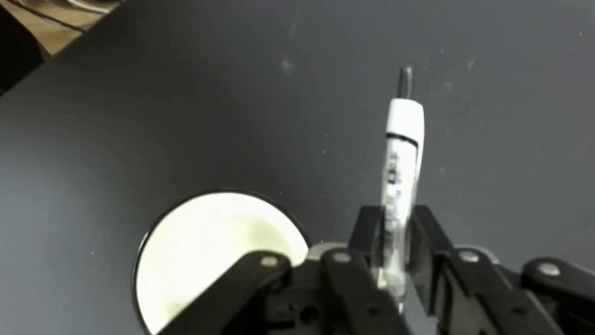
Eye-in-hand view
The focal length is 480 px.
How far does the camera sit from the pen at column 399, row 183? Roughly is fine. Say it as you would aloud.
one hundred fifty-eight millimetres
What's the range from the camera to the point at column 508, row 168? Roughly is fine. Say it as you would aloud.
three hundred seventy millimetres
Report the depth value at the point at column 394, row 308. Roughly is fine. Say it as you would aloud.
ninety-seven millimetres
Estimate depth: the point at column 191, row 207. Roughly is fine. Say it as you would aloud.
two hundred fifty-six millimetres
